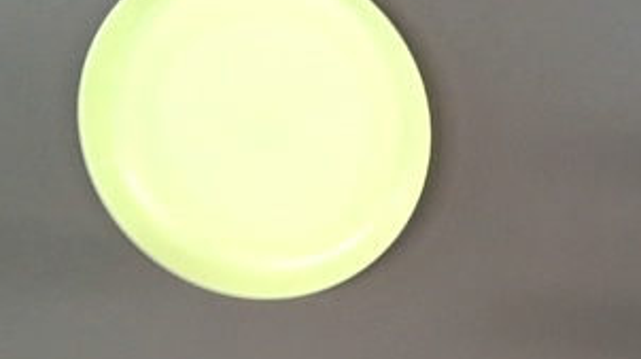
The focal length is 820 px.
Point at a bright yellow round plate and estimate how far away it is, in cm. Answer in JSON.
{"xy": [257, 107], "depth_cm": 44.3}
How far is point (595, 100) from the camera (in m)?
0.444
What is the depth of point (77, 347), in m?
0.500
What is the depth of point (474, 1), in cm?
42.5
